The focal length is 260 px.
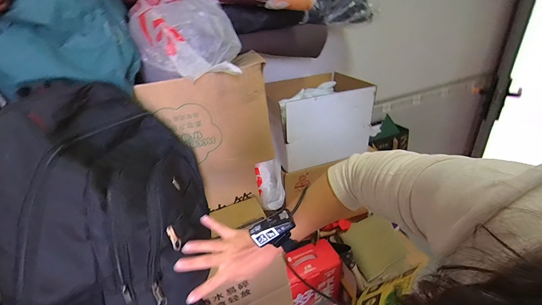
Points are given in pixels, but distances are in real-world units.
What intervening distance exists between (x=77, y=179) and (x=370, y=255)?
102.7 centimetres

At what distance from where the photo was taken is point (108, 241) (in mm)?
366

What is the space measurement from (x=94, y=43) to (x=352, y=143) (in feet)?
2.738

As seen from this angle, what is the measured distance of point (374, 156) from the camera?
37.4 centimetres

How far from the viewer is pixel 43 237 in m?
0.340

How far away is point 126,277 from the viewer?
402 millimetres

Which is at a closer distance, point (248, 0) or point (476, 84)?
point (248, 0)

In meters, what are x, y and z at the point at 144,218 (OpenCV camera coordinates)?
(-0.184, 0.096, 0.384)

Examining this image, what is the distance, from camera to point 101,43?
490 millimetres

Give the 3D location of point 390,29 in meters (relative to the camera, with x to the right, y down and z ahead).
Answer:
(0.495, -0.509, 1.089)

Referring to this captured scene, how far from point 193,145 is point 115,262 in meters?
0.348

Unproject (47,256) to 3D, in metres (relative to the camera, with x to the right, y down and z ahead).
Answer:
(-0.299, 0.139, 0.351)

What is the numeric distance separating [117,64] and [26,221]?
12.12 inches

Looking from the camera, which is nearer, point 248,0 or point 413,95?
point 248,0

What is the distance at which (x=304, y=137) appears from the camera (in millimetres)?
900

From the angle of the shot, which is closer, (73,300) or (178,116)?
(73,300)

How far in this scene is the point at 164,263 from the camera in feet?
1.449

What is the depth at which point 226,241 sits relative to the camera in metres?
0.461

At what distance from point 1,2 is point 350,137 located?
3.061 ft

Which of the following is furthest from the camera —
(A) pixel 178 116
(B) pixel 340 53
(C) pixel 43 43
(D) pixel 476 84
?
(D) pixel 476 84

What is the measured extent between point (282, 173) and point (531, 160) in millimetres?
2315

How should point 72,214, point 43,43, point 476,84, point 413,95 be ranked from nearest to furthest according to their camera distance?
point 72,214
point 43,43
point 413,95
point 476,84

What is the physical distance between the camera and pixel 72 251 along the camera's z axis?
1.173 feet
